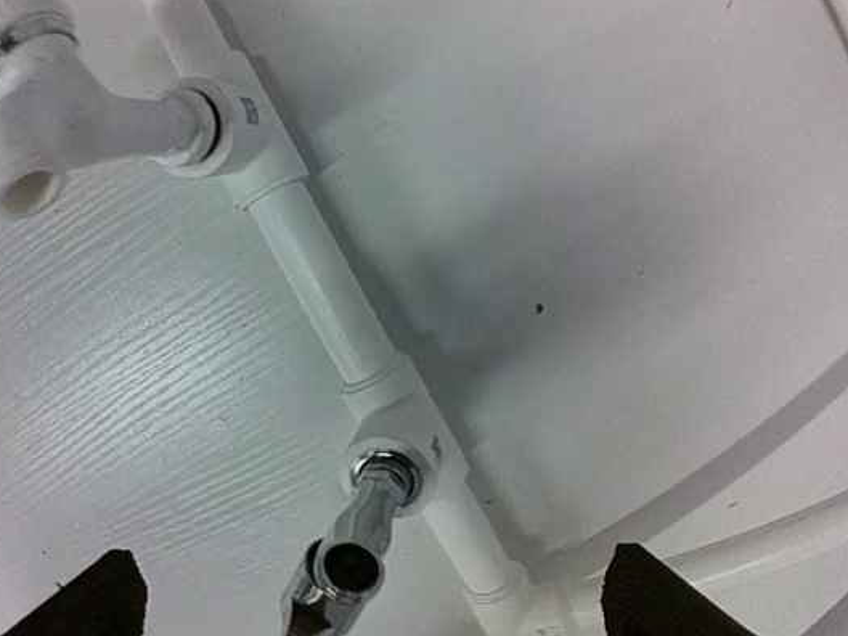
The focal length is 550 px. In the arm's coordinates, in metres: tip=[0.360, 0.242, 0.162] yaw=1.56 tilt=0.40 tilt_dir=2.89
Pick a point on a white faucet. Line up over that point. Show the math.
White faucet: pixel (34, 111)
Going straight down, the gripper lands at: (347, 400)
Gap right in the image: about -0.077 m
Gap up in the image: about 0.094 m
Image right, in the arm's axes = (cos(yaw), sin(yaw)) = (cos(1.56), sin(1.56)) = (0.011, 1.000)
Image up, in the arm's axes = (-sin(yaw), cos(yaw)) = (-1.000, 0.011)
Move = gap right * image right + gap up * image up = -0.077 * (0.011, 1.000) + 0.094 * (-1.000, 0.011) = (-0.095, -0.076) m
Goal = tip + move = (0.360, 0.242) + (-0.095, -0.076) = (0.265, 0.166) m
Length of the move = sqrt((-0.095)^2 + (-0.076)^2) = 0.122 m
Lined up before moving (within 0.02 m)? 0.122 >= 0.02, so no
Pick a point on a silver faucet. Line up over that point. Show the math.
Silver faucet: pixel (355, 553)
Going straight down, the gripper lands at: (347, 400)
Gap right in the image: about -0.002 m
Gap up in the image: about -0.031 m
Image right, in the arm's axes = (cos(yaw), sin(yaw)) = (cos(1.56), sin(1.56)) = (0.011, 1.000)
Image up, in the arm's axes = (-sin(yaw), cos(yaw)) = (-1.000, 0.011)
Move = gap right * image right + gap up * image up = -0.002 * (0.011, 1.000) + (-0.031) * (-1.000, 0.011) = (0.031, -0.002) m
Goal = tip + move = (0.360, 0.242) + (0.031, -0.002) = (0.391, 0.240) m
Length of the move = sqrt(0.031^2 + (-0.002)^2) = 0.031 m
Lined up before moving (within 0.02 m)? 0.031 >= 0.02, so no
